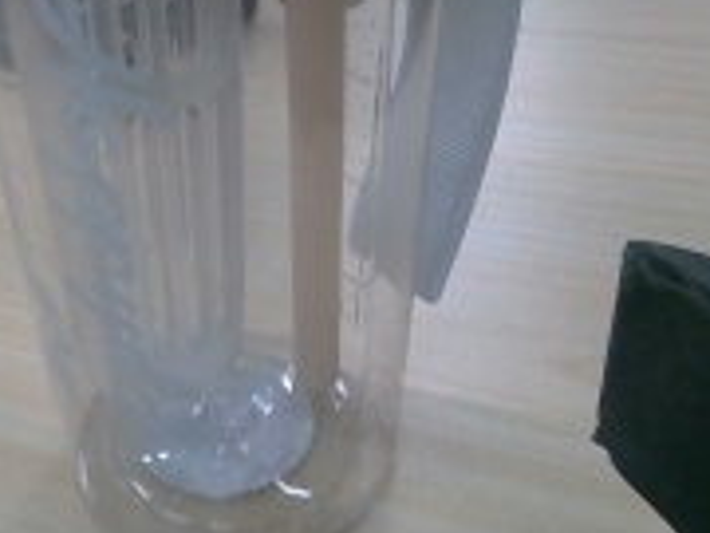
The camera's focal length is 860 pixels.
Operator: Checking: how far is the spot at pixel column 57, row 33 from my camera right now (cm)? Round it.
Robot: About 11 centimetres.
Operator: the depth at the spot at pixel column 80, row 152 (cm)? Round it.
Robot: 12 centimetres from the camera.
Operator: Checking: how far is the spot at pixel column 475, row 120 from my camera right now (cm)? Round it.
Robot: I'd estimate 16 centimetres.
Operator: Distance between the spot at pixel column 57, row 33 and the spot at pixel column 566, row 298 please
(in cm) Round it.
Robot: Approximately 17 centimetres.
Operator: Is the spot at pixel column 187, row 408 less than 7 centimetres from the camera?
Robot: no
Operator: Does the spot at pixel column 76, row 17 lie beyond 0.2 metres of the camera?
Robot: no
